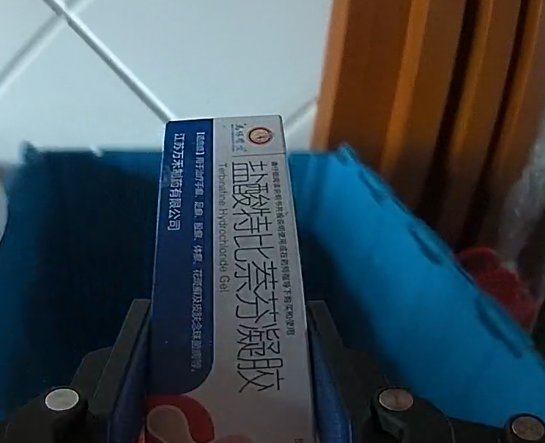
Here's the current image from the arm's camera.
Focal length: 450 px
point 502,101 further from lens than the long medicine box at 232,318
yep
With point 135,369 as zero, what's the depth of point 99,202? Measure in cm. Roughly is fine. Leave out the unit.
42
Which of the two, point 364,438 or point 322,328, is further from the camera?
point 322,328
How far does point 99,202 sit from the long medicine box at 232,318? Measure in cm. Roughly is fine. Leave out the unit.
45
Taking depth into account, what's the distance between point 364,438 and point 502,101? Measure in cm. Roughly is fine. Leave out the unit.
90
